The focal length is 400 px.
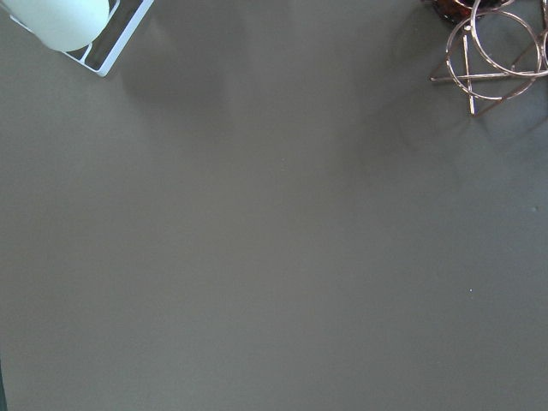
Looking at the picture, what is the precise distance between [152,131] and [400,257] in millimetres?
246

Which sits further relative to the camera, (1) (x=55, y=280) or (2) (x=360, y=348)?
(1) (x=55, y=280)

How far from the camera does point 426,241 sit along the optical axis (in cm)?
34.3

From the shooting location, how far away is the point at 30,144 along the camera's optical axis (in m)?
0.37

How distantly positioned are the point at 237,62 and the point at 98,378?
0.31 m

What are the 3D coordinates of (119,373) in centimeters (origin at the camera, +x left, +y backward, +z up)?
(14.1, -36.2, -15.1)

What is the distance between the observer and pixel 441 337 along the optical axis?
34.0cm

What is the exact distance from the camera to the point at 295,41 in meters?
0.36

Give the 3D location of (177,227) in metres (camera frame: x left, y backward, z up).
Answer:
(0.086, -0.356, -0.017)

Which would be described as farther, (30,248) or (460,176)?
(30,248)

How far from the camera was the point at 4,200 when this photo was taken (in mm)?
372

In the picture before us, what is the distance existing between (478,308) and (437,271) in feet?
0.15

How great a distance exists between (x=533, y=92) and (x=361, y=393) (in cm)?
30.1

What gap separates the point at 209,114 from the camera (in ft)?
1.18

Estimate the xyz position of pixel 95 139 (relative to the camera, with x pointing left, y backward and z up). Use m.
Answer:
(0.164, -0.364, 0.063)

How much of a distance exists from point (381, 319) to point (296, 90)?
0.704ft

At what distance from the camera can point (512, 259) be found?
0.34 meters

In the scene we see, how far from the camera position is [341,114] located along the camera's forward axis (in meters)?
0.35

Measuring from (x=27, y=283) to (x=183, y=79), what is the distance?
23.9cm

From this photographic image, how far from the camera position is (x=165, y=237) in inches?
14.05

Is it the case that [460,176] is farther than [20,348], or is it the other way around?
[20,348]
